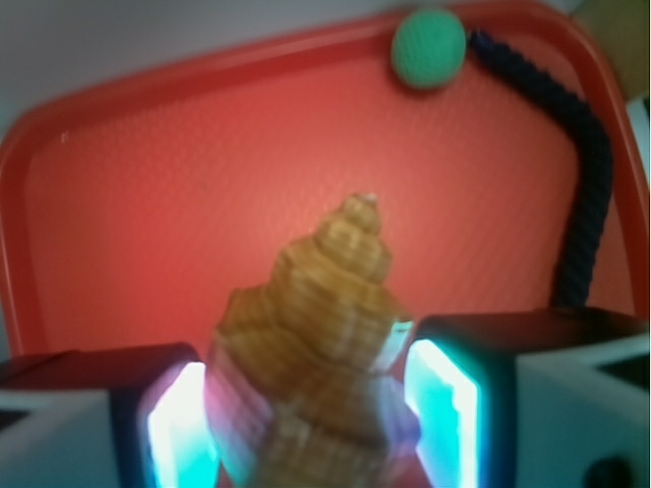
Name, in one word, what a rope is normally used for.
Tying

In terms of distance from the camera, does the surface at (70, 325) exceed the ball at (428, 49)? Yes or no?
yes

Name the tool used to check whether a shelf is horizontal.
A spirit level

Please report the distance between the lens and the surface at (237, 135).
0.205 metres

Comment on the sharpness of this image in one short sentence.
The image is rather soft and blurry, especially near the gripper.

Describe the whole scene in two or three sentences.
A large brown spiral seashell sits between two dark gripper fingers with glowing cyan-white inner faces. Behind it is a red tray with a small green textured ball and a dark navy piece of rope near its far edge.

